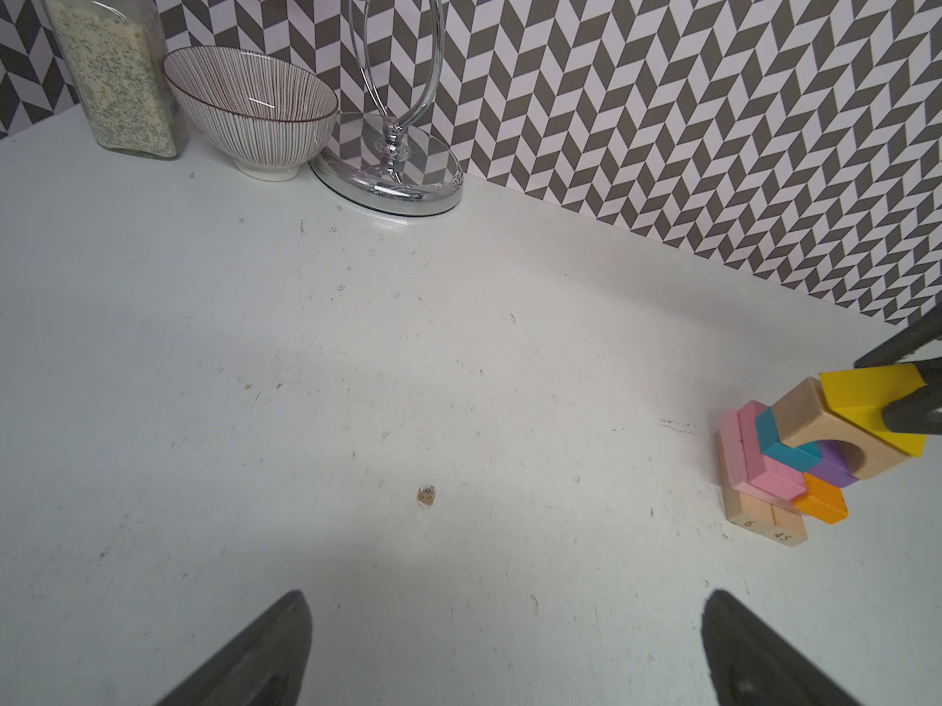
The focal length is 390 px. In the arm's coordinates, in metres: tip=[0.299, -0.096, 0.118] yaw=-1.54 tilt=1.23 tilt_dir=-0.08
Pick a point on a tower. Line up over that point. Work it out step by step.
Tower: at (776, 474)
Going straight down, the gripper lands at: (423, 682)
Offset right in the image ≈ 0.202 m
Offset up in the image ≈ 0.102 m
Image right, in the arm's axes = (cos(yaw), sin(yaw)) = (cos(-1.54), sin(-1.54)) = (0.031, -1.000)
Image up, in the arm's axes = (-sin(yaw), cos(yaw)) = (1.000, 0.031)
Move = offset right · image right + offset up · image up = 0.202 · (0.031, -1.000) + 0.102 · (1.000, 0.031) = (0.108, -0.199) m
New position = tip + move = (0.299, -0.096) + (0.108, -0.199) = (0.407, -0.295) m
Distance to move = √(0.108² + (-0.199)²) = 0.226 m
Lined up already (within 0.02 m)? 0.226 ≥ 0.02, so no
